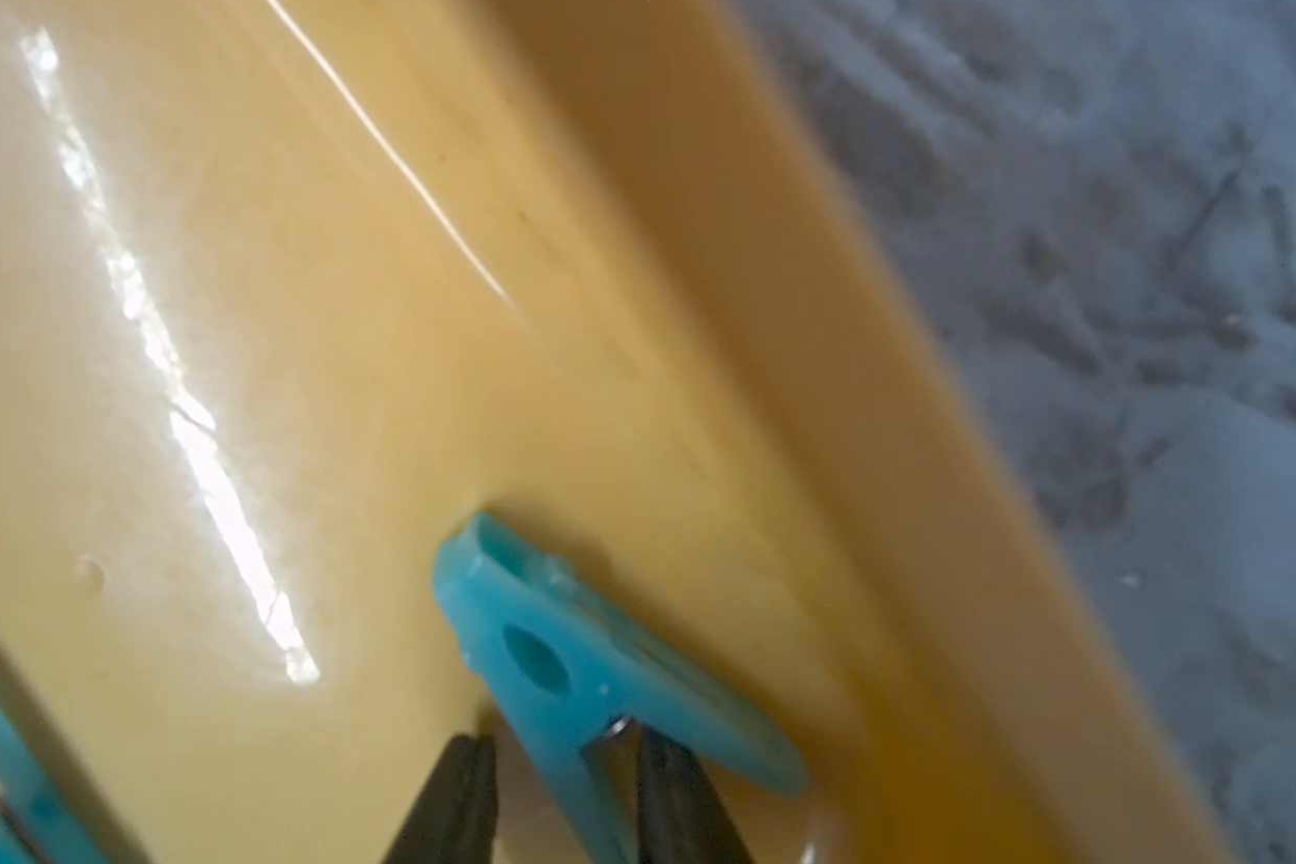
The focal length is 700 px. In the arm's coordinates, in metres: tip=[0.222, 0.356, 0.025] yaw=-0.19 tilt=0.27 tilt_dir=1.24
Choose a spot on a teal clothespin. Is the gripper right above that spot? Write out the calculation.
Teal clothespin: pixel (579, 679)
Going straight down, the gripper lands at: (573, 772)
Error right in the image ≈ 0.001 m
Error up in the image ≈ 0.015 m
Image right, in the arm's axes = (cos(yaw), sin(yaw)) = (cos(-0.19), sin(-0.19)) = (0.982, -0.189)
Image up, in the arm's axes = (-sin(yaw), cos(yaw)) = (0.189, 0.982)
Move = error right × image right + error up × image up = 0.001 × (0.982, -0.189) + 0.015 × (0.189, 0.982) = (0.004, 0.015) m
New position = tip + move = (0.222, 0.356) + (0.004, 0.015) = (0.226, 0.371) m
Length of the move = √(0.004² + 0.015²) = 0.016 m
Lined up (within 0.02 m)? 0.016 < 0.02, so yes
